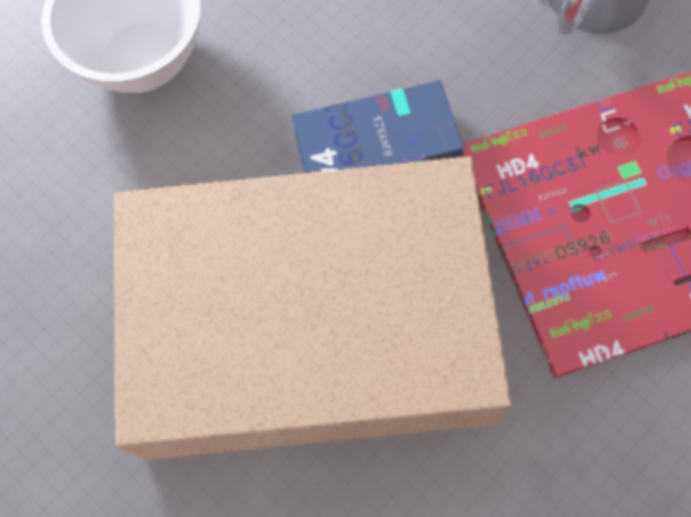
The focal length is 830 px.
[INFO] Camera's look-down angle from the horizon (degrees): 69
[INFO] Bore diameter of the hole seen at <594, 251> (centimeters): 0.8
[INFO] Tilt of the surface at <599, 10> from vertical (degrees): 0
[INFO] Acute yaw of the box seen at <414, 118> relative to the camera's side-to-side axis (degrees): 14
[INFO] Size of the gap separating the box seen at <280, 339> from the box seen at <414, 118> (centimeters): 0.6
